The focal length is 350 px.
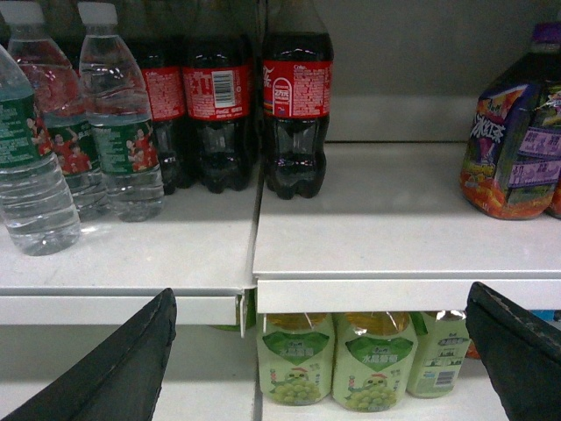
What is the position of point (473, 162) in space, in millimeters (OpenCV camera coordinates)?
(217, -64, 403)

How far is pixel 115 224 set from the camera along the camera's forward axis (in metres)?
0.41

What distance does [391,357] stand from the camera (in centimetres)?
41.1

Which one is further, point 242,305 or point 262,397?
point 262,397

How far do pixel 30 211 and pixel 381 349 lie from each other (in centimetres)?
39.2

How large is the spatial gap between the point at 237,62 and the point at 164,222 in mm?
202

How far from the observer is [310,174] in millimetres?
424

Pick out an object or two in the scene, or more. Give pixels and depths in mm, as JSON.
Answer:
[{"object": "purple juice bottle", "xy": [512, 132], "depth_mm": 356}]

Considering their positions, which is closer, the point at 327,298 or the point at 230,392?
the point at 327,298

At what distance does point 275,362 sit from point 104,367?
397 millimetres

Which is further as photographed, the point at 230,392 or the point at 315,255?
the point at 230,392

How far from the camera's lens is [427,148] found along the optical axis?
0.59 meters

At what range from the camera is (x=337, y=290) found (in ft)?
1.01

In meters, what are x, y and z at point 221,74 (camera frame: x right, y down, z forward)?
(-0.072, -0.159, 0.389)

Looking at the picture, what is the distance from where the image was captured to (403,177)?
1.638 feet

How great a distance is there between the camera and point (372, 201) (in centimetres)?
43.8

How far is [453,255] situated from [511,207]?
4.25 inches

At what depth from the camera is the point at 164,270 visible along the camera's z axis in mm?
336
